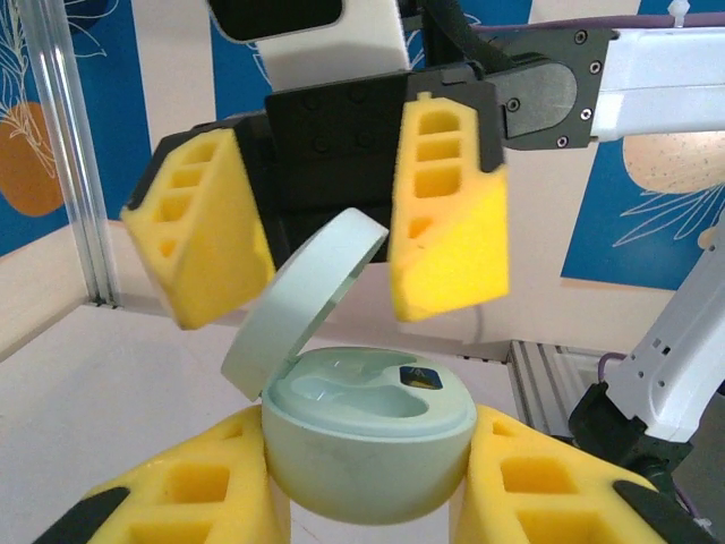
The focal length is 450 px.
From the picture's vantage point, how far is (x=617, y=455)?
371 mm

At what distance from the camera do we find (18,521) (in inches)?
16.30

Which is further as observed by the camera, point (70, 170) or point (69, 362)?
point (70, 170)

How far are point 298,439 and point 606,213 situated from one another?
0.68m

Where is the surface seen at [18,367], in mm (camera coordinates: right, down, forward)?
(-468, 133, 598)

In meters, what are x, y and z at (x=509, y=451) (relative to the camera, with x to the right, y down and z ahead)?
(0.024, 0.030, 0.073)

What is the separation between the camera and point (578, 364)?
2.270 ft

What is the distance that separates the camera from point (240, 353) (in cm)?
7.8

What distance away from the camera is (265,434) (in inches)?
3.10

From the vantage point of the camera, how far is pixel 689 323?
0.34 metres

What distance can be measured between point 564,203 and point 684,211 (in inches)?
6.44

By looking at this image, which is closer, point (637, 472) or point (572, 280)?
point (637, 472)

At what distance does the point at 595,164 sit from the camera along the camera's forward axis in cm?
60.8

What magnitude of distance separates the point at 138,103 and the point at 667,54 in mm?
676

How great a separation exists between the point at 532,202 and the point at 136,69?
23.93 inches

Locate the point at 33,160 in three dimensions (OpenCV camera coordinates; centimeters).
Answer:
(-48.4, -16.0, 64.5)

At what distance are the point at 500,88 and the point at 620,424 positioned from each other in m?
0.32

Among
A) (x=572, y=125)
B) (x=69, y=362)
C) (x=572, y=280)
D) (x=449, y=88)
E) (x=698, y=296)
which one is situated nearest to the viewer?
(x=449, y=88)

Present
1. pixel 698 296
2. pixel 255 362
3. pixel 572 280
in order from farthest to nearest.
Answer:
1. pixel 572 280
2. pixel 698 296
3. pixel 255 362

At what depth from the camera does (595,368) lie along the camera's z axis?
68.4 cm

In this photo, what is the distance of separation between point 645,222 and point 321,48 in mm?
641

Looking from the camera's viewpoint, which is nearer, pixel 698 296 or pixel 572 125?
pixel 572 125

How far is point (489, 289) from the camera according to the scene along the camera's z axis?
4.02 inches
